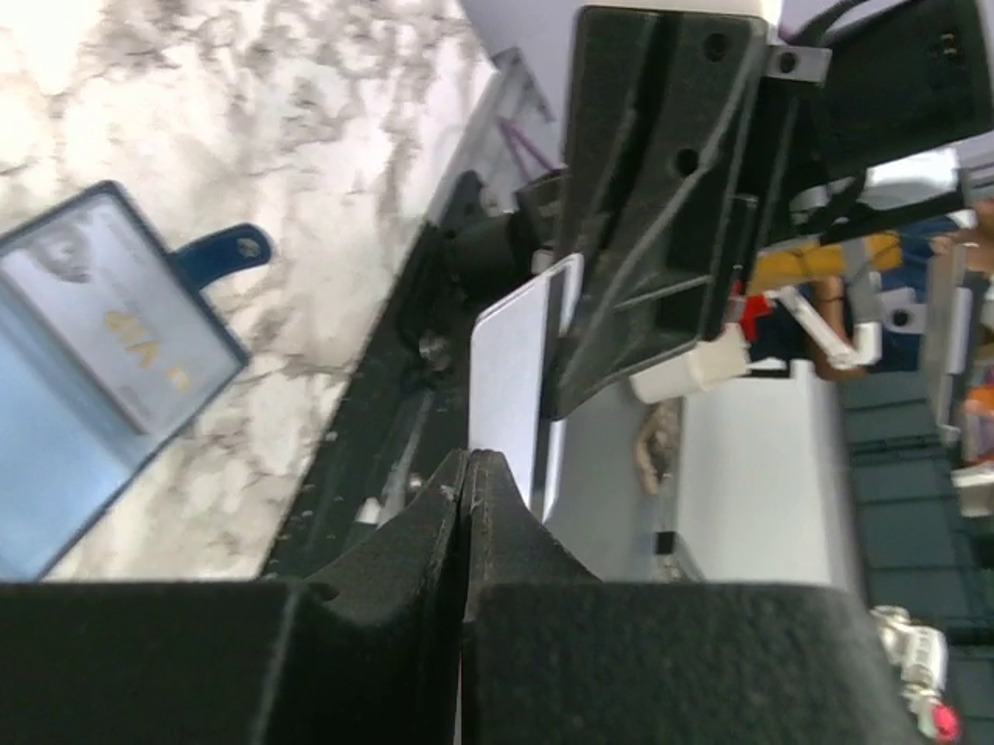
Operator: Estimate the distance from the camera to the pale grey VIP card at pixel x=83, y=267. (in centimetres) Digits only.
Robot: 26.9
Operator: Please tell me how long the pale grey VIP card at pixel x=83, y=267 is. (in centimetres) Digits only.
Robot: 9.3
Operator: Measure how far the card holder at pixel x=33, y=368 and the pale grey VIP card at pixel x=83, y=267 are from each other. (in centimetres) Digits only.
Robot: 4.6
